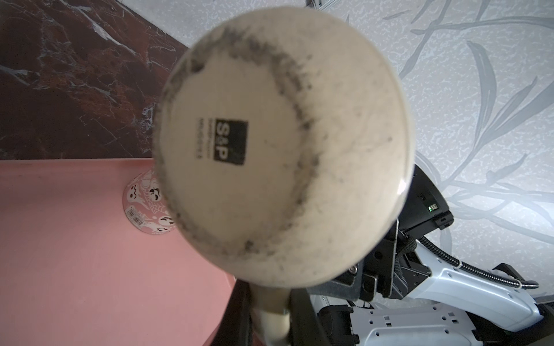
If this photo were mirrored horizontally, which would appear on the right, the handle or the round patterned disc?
The round patterned disc
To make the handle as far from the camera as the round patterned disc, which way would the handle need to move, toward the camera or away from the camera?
Away from the camera
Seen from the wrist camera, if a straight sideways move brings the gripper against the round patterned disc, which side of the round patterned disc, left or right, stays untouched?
Left
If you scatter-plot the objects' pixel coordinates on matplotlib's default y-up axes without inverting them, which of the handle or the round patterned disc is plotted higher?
The handle
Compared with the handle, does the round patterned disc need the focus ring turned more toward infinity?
Yes
